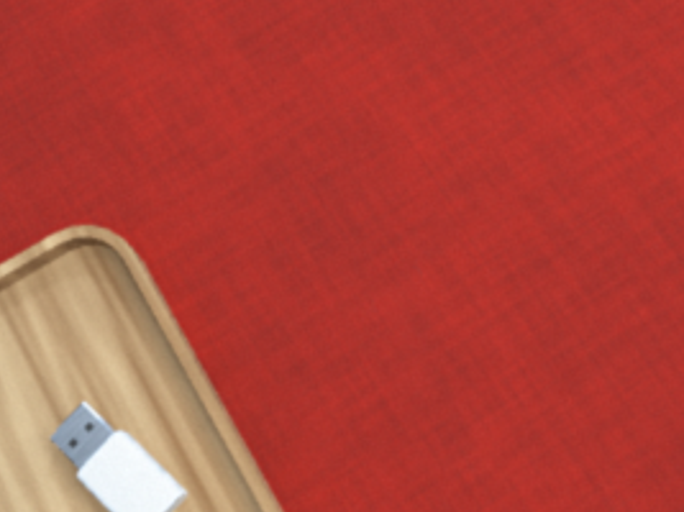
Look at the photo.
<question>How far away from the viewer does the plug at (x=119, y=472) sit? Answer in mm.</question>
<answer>roughly 236 millimeters</answer>
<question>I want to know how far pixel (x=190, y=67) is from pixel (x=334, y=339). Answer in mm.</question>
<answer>roughly 86 millimeters</answer>
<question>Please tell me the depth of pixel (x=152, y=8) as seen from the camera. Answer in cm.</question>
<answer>roughly 28.1 centimeters</answer>
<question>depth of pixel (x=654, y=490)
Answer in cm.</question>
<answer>roughly 24.3 centimeters</answer>
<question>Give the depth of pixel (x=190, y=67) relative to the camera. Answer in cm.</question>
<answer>roughly 27.6 centimeters</answer>
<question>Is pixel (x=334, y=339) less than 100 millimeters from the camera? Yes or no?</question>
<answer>no</answer>
